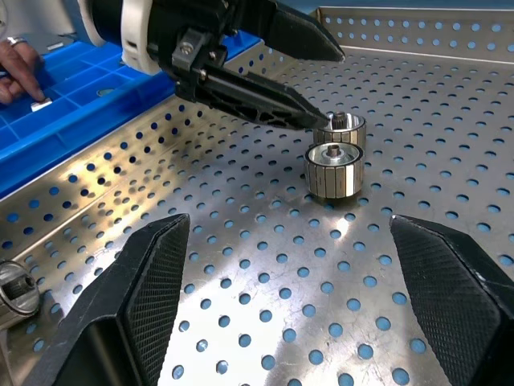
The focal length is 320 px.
**With axes x forward, y left, z up, give the vector in cm that goes from the camera to the metal roller.**
17.5, -4.6, 1.7

